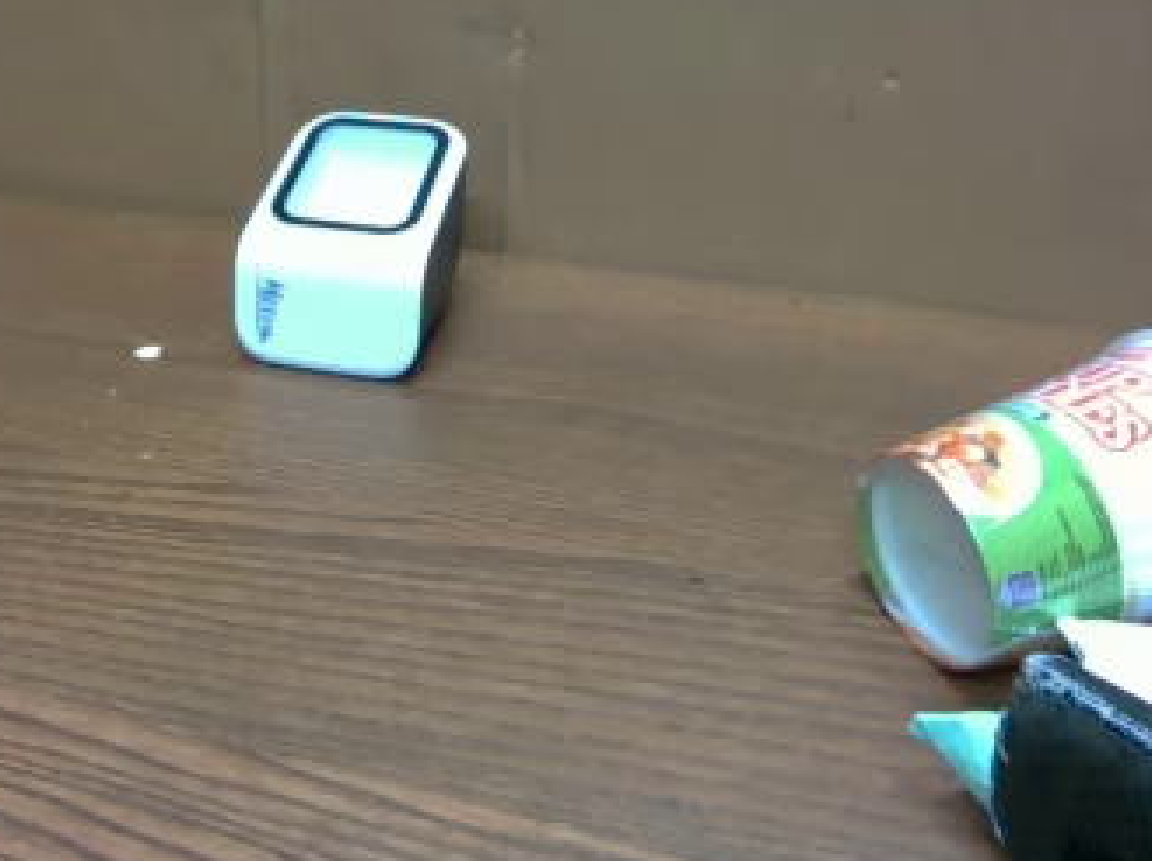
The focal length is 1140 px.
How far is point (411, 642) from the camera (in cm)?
36.7
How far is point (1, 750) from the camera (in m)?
0.33
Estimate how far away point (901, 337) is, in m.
0.56
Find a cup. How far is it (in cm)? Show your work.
Position in the image: (1118, 498)
Endpoints: (1072, 372), (1119, 616)
Span in the image = √((1119 - 1072)² + (616 - 372)²) = 248 px
Physical span ≈ 7.5 cm
Depth = focal length · physical span / span in the image = 1140 · 7.5 / 248 = 34.5 cm
